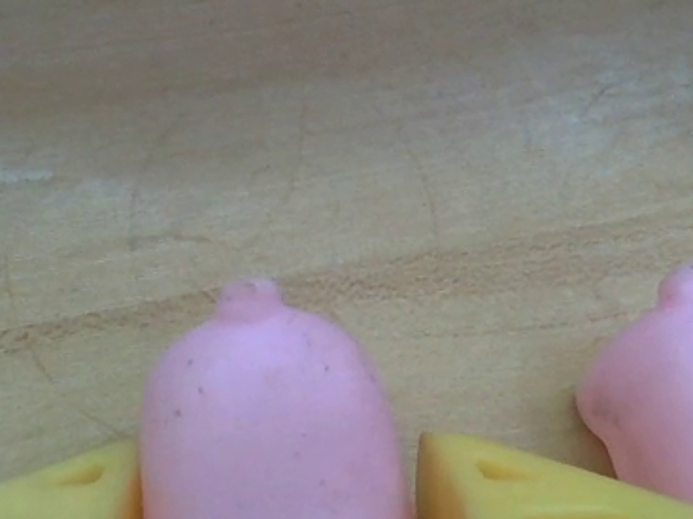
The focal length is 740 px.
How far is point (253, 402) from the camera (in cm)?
7.6
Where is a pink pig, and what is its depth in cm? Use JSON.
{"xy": [278, 514], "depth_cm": 7.2}
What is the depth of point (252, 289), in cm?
8.3
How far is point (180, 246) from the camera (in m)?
0.111
